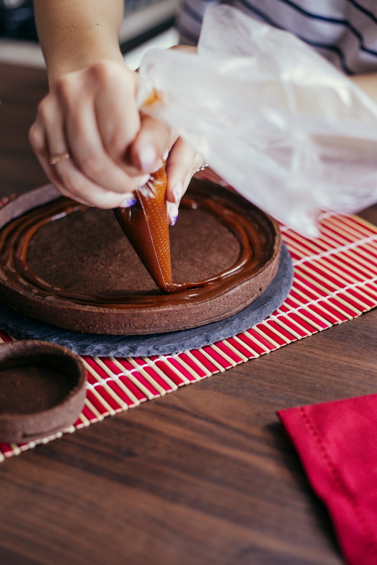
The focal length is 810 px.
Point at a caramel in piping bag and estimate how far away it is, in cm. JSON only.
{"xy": [150, 230], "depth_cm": 63.7}
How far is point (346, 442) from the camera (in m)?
0.549
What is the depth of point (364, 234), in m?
0.805
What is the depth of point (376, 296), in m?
0.698
